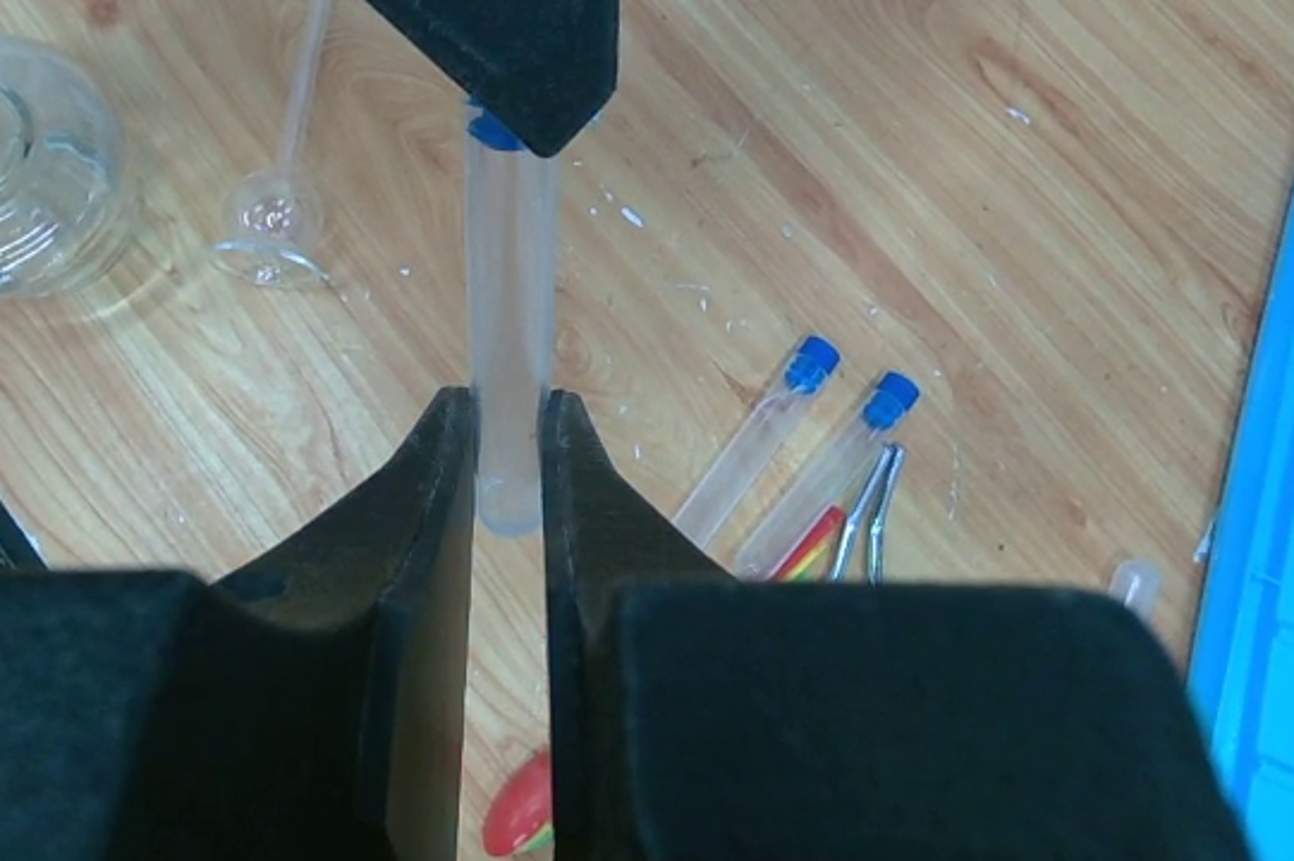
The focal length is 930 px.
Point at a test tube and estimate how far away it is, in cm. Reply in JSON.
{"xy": [850, 458], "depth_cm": 30.0}
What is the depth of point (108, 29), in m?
0.320
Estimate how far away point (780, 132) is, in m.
0.332
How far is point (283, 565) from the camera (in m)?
0.080
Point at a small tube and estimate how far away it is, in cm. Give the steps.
Position in the image: (508, 182)
Edges: (470, 320), (553, 320)
Size in pixels = 553 − 470 = 83 px
Physical size ≈ 1.2 cm
Distance = focal length × physical size / size in pixels = 930 × 1.2 / 83 = 13.4 cm
